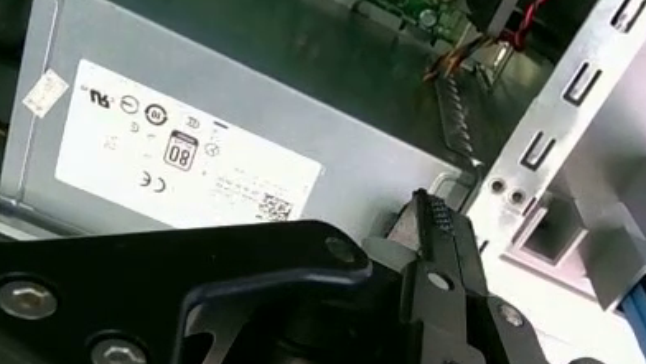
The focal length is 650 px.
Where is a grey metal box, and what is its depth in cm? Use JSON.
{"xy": [279, 96], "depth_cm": 19.5}
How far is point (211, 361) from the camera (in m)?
0.100
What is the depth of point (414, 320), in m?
0.103
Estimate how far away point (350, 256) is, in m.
0.118
